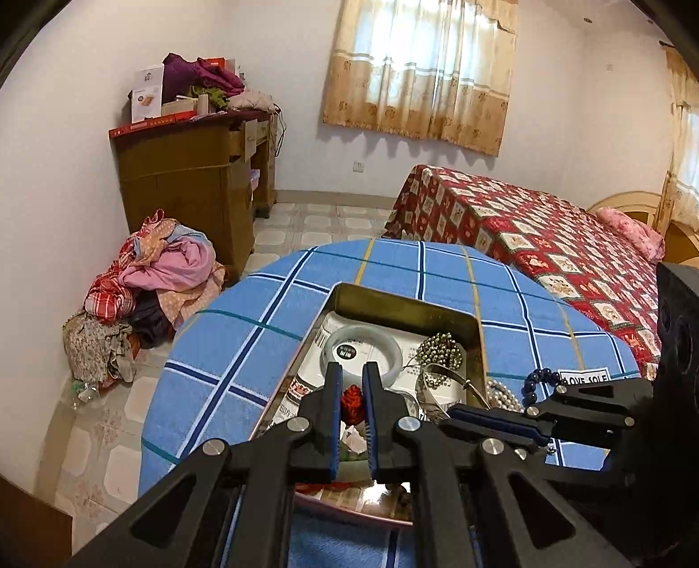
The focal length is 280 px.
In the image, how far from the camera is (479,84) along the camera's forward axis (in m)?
1.586

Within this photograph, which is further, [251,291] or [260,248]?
[260,248]

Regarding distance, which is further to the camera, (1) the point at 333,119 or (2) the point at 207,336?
(1) the point at 333,119

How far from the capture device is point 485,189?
1030 mm

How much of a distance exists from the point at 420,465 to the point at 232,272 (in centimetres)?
129.4

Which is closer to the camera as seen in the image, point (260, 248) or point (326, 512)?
point (326, 512)

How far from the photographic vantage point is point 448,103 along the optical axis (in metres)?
1.689

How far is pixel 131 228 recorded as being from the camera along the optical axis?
0.999 m

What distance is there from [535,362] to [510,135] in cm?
244.8

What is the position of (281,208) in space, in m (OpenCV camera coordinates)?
(-0.546, -0.615, 2.119)

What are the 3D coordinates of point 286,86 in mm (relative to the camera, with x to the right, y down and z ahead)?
(-470, -1487, 1633)

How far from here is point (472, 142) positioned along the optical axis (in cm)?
189.6

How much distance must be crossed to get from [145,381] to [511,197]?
1691 millimetres

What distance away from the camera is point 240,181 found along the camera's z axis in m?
1.106

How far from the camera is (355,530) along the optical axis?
0.409 ft

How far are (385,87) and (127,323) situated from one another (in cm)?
212.6

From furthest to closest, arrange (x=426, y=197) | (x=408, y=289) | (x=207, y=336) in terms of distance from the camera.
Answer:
(x=426, y=197) → (x=408, y=289) → (x=207, y=336)

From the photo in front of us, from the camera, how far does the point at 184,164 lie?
34.99 inches

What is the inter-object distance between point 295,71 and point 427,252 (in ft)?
6.524

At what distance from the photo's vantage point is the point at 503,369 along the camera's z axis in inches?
10.05

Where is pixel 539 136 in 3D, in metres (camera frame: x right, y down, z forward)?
(1.742, -1.392, 1.813)

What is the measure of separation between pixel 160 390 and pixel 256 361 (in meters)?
0.095

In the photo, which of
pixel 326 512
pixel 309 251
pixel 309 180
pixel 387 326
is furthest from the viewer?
pixel 309 180
